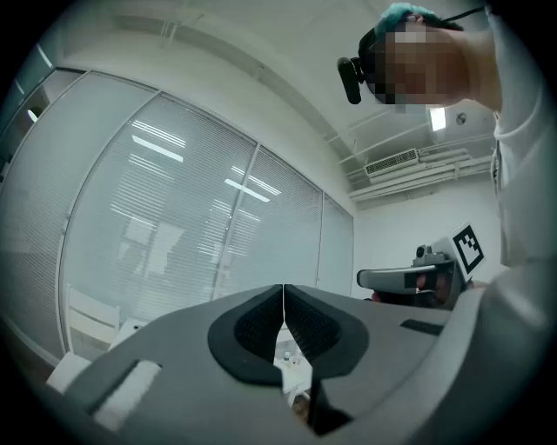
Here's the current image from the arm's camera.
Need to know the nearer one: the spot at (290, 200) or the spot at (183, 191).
spot at (183, 191)
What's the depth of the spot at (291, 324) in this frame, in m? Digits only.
0.09
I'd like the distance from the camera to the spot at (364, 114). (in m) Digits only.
1.42
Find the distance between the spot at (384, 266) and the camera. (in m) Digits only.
1.80
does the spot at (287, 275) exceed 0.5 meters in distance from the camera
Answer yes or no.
yes
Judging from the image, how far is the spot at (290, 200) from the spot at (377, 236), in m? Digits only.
1.88
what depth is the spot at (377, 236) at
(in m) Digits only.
2.07
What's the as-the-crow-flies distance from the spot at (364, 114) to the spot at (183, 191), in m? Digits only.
2.46
